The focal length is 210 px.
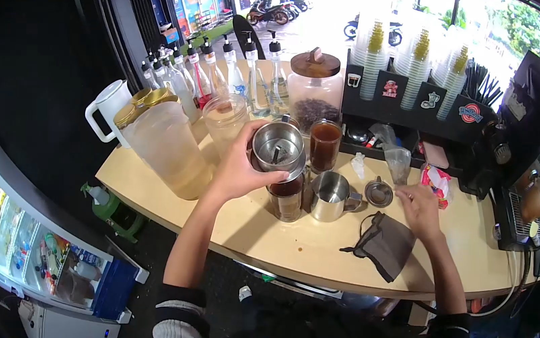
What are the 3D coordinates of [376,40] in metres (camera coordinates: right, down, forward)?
(0.215, -0.264, 0.322)

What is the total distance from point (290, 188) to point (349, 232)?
166 mm

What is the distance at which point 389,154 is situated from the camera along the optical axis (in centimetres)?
42.2

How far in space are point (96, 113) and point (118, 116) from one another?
6.14 inches

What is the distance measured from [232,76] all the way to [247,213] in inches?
16.29

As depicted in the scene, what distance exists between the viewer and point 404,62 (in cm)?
34.5

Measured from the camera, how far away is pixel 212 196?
0.941 ft

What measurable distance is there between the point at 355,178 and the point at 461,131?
39.1 cm

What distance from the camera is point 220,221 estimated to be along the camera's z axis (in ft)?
1.525

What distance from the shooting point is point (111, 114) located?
565 millimetres

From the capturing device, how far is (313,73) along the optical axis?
42.7 cm

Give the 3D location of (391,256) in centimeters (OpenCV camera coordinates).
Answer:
(24.8, 18.1, 34.6)

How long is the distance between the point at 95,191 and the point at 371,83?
172.8 cm

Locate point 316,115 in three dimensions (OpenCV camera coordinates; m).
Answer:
(0.127, -0.148, 0.545)

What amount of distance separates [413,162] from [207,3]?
9120mm

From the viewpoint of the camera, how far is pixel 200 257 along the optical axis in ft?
1.001

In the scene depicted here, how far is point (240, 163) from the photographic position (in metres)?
0.288

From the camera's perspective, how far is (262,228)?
44.0cm
